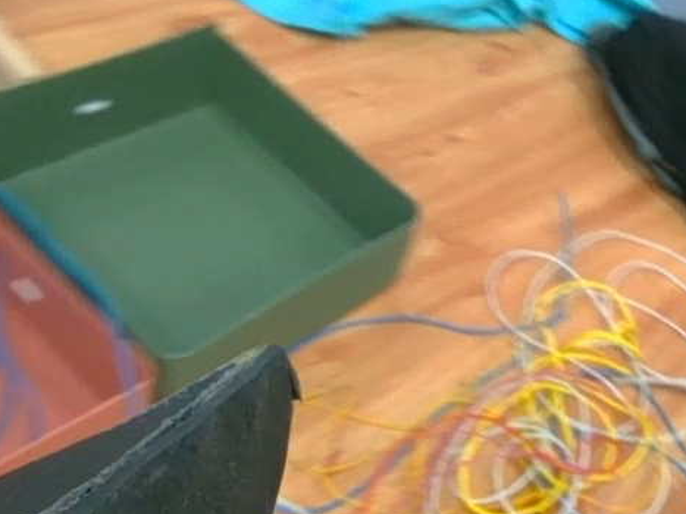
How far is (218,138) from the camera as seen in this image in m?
0.662

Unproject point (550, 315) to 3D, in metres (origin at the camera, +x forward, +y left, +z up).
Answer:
(0.608, -0.135, -0.038)

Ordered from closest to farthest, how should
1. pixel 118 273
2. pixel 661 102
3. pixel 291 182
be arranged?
pixel 118 273
pixel 291 182
pixel 661 102

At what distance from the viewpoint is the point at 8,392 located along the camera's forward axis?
514 millimetres

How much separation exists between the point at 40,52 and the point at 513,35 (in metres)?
0.371

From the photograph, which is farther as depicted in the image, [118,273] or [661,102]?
[661,102]

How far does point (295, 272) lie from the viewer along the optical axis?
59.6 cm

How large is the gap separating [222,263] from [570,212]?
0.250m

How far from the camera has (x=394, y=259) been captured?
573mm

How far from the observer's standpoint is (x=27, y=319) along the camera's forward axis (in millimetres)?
524

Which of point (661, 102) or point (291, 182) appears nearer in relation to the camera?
point (291, 182)

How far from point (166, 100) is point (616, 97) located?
341 mm

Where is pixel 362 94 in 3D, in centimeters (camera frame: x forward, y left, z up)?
(72.6, -1.8, 12.1)

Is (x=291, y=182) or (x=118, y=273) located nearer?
(x=118, y=273)

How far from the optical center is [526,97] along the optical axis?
2.501 feet

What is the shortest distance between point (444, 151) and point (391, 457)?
26.1 centimetres

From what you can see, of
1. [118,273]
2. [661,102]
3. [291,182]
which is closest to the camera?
[118,273]

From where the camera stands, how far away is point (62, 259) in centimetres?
49.1

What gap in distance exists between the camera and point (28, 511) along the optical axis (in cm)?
9.2

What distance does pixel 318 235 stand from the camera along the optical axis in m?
0.620

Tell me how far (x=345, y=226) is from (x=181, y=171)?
0.110 meters

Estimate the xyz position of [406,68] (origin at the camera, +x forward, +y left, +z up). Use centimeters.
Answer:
(75.6, -5.2, 14.8)

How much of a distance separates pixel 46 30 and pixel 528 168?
34.7cm
